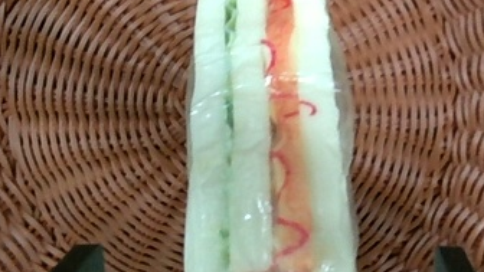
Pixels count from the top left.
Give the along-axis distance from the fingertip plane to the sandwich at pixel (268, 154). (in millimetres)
16
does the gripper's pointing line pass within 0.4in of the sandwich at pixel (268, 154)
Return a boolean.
False
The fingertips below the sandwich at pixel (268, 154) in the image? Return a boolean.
True
